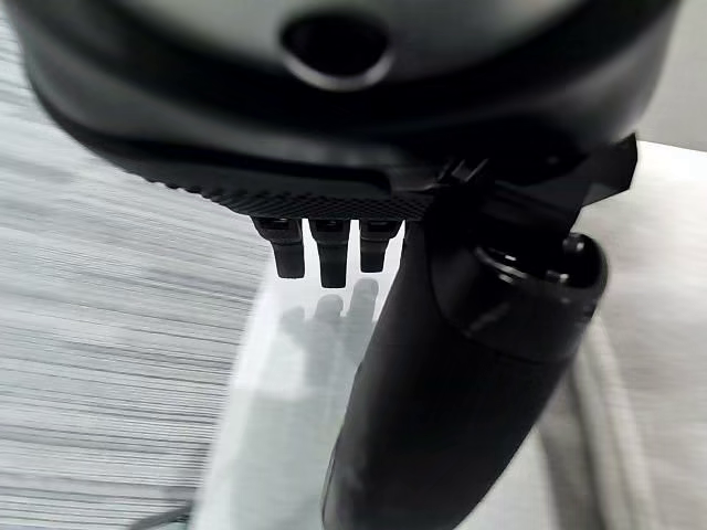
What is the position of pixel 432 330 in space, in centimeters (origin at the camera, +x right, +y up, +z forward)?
(1.2, -1.0, 6.5)

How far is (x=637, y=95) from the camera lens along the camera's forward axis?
0.194 ft

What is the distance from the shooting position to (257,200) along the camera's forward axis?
7.2 cm

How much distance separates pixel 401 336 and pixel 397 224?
0.050 m

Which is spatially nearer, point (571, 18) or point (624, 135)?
point (571, 18)

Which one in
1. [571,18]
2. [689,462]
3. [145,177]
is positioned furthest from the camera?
[689,462]

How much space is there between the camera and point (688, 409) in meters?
0.145

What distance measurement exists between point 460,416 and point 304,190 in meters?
0.055

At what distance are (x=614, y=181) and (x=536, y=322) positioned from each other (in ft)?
0.140

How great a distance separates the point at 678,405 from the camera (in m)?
0.145

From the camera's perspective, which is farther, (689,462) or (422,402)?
(689,462)

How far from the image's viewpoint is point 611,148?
70 millimetres

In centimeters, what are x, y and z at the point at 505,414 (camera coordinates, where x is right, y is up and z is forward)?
(2.6, -2.7, 6.5)

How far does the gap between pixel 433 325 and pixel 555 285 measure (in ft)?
0.072

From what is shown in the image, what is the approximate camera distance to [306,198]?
0.226 feet

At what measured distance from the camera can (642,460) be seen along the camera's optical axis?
0.139 meters

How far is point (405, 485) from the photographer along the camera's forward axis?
7.9 centimetres

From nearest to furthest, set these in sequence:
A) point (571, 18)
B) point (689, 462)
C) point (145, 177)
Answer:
point (571, 18) < point (145, 177) < point (689, 462)

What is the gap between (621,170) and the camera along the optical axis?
0.248 ft

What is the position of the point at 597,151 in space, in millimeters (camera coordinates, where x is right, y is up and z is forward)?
(43, 24, 64)

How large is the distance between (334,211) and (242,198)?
0.064 feet

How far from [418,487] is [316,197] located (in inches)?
2.75
